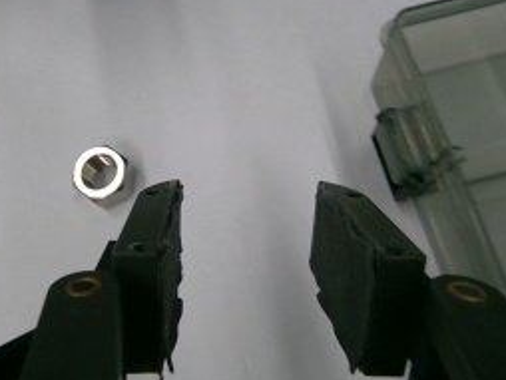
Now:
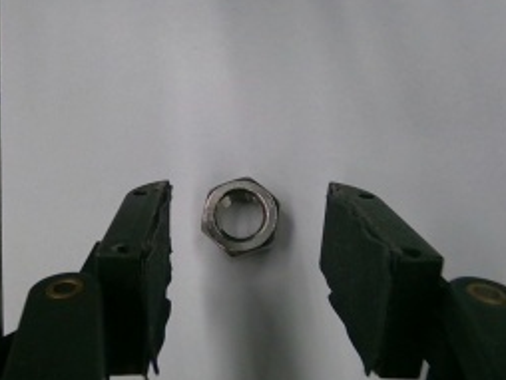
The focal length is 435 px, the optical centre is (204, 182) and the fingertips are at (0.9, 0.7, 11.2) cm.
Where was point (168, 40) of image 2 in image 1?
[56, 54]
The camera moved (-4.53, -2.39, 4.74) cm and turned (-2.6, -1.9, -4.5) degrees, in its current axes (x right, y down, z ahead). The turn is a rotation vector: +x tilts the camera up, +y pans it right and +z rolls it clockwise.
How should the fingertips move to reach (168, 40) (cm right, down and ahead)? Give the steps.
In image 1: (56, 54)
Lens distortion: small
With the camera's turn undone = (56, 54) rotated by (2.6, 1.9, 4.5) degrees = (81, 23)
Disparity in x = 81 - 168 = -87 px
Pixels from centre = 81 - 204 = -123 px
Depth = (focal length × move right - pixels from centre × move ahead) / disparity = (435 × (-4.53) - (-123) × 4.74) / (-87) = (-1970.55 - (-583.02)) / (-87) = -1387.53 / (-87) = 15.9 cm
Right of the camera = (x - centre x) × depth / focal length = (168 - 204) × 15.9 / 435 = -1.3 cm
Down from the camera = (y - centre y) × depth / focal length = (40 - 182) × 15.9 / 435 = -5.2 cm
From the fingertips = (right, down, depth) - fingertips = (-1.3, -5.2, 15.9) - (0.9, 0.7, 11.2) = (-2.2, -5.9, 4.7) cm
Between the fingers? no
